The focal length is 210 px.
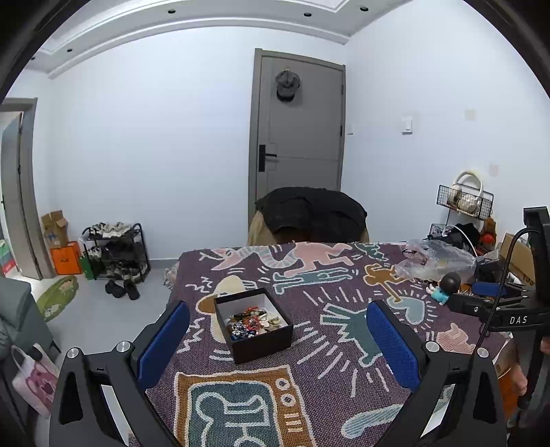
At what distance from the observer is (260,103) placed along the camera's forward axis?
152.8cm

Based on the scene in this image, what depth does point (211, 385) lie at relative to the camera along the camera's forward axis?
0.815ft

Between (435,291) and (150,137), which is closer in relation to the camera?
(435,291)

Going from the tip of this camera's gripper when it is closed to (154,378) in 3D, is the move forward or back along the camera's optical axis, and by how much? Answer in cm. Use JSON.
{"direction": "back", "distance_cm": 6.4}

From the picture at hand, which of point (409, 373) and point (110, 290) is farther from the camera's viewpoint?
point (110, 290)

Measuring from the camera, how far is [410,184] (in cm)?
109.7

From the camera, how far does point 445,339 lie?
30.7cm

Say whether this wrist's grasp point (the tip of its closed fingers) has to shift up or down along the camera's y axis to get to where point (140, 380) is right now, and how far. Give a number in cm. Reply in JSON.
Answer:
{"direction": "down", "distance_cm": 2.1}

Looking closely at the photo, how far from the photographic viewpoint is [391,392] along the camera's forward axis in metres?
0.233

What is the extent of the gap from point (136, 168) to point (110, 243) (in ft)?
2.346

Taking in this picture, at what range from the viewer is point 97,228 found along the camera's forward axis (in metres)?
1.381

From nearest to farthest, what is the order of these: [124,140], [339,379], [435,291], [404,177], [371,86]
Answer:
[339,379]
[435,291]
[404,177]
[371,86]
[124,140]

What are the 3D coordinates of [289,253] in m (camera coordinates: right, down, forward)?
(0.040, 0.045, 0.663)

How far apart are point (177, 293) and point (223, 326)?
19.3 cm

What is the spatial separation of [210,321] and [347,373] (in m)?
0.275

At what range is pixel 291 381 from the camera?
0.271 metres

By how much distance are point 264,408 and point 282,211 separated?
0.713 meters

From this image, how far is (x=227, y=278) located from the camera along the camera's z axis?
0.539m

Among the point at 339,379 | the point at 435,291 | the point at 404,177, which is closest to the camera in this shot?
the point at 339,379

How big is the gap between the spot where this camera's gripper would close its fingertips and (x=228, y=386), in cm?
23.2

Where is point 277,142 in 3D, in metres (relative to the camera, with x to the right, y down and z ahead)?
(0.007, -0.833, 1.702)

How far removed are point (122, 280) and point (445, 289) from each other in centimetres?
217.8

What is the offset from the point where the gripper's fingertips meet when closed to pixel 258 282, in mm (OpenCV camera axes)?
(-46, 74, 400)

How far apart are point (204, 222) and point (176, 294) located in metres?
1.481

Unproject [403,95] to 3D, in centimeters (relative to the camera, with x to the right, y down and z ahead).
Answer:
(83.4, -94.7, 97.0)

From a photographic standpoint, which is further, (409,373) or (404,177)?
(404,177)

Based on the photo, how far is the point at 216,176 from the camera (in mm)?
1711
